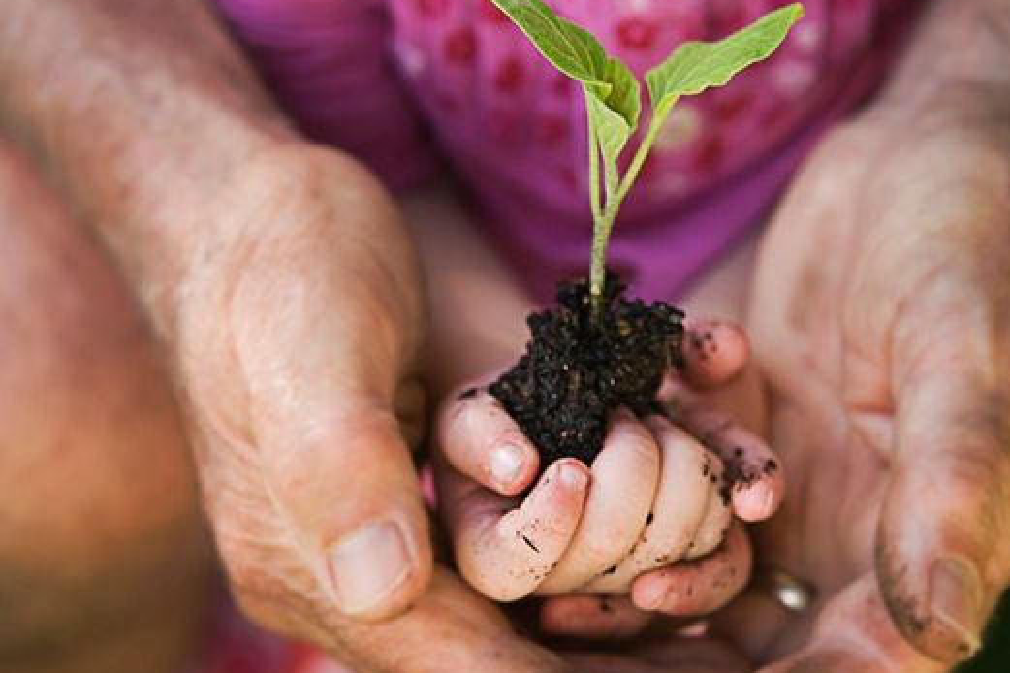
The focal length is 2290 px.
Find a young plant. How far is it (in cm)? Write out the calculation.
Position in the image: (623, 96)
Opposite edges: (588, 289), (786, 6)
Size in the image = sqrt((786 - 588)^2 + (289 - 6)^2) = 345 px
Real size: about 5.7 cm
Depth = focal length * real size / size in the image = 2290 * 5.7 / 345 = 37.8 cm
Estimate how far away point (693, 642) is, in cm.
44.2
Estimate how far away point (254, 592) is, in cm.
43.9
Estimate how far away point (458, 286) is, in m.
0.52
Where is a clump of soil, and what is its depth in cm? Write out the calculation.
Position in the image: (588, 369)
Opposite edges: (522, 429), (663, 303)
Size in the image = sqrt((663 - 522)^2 + (429 - 303)^2) = 189 px
Real size: about 3.4 cm
Depth = focal length * real size / size in the image = 2290 * 3.4 / 189 = 41.2 cm
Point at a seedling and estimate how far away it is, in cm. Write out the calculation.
Position in the image: (596, 309)
Opposite edges: (568, 452), (681, 45)
Size in the image = sqrt((681 - 568)^2 + (452 - 45)^2) = 422 px
Real size: about 7.6 cm
Depth = focal length * real size / size in the image = 2290 * 7.6 / 422 = 41.2 cm
